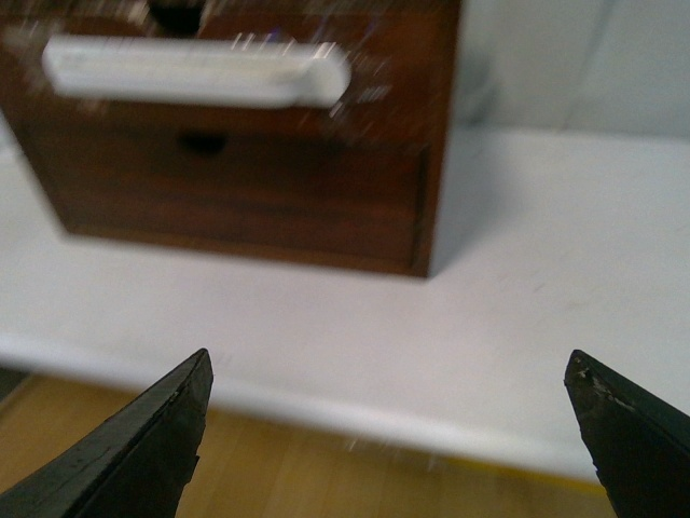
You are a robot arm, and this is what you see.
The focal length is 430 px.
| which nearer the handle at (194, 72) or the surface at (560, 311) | The handle at (194, 72). |
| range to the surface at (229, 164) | 31.6 centimeters. |
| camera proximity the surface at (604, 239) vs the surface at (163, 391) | The surface at (163, 391). |
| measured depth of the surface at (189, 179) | 33.4 centimeters. |
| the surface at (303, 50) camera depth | 25.4 centimeters. |
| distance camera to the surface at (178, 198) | 34.9 centimeters. |
